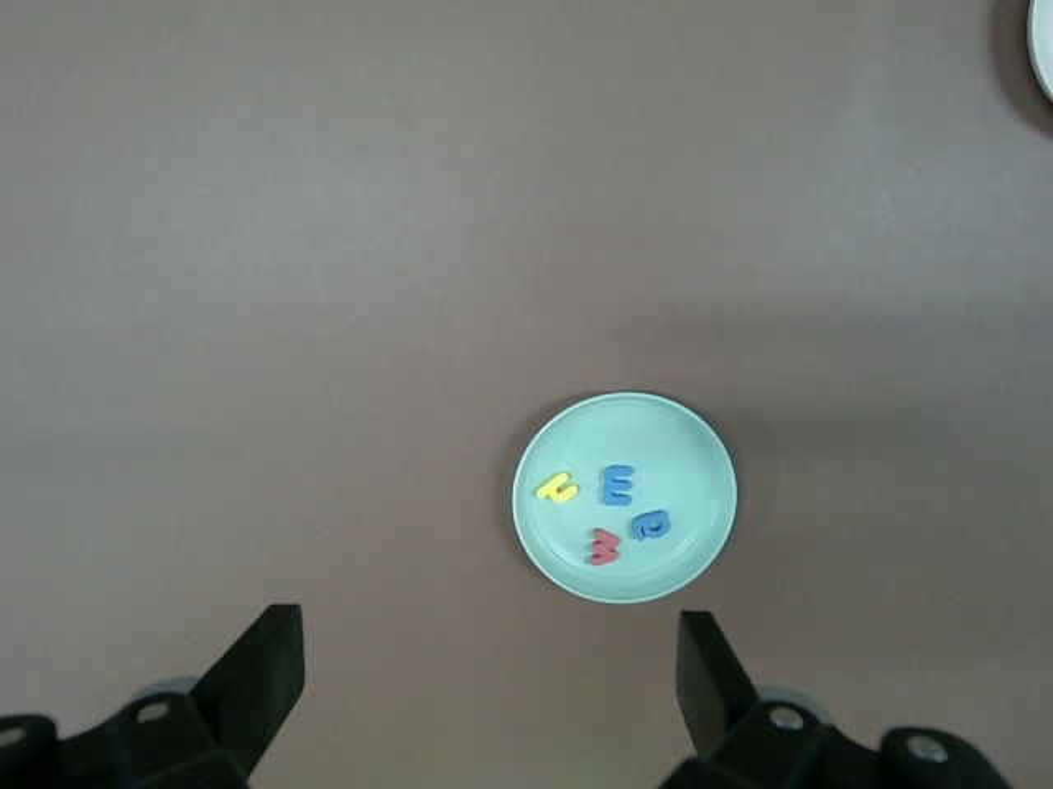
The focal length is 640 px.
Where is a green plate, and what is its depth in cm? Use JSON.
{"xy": [622, 530], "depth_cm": 59.6}
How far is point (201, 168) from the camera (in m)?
0.537
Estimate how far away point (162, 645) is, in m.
0.632
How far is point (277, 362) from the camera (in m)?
0.571
